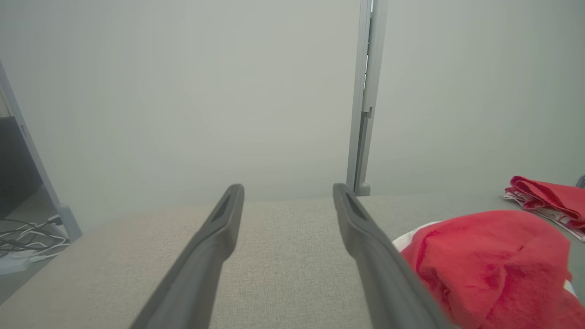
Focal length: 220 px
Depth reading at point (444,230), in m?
0.212 meters

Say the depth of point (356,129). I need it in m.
0.706 meters

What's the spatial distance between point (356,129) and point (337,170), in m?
0.144 meters

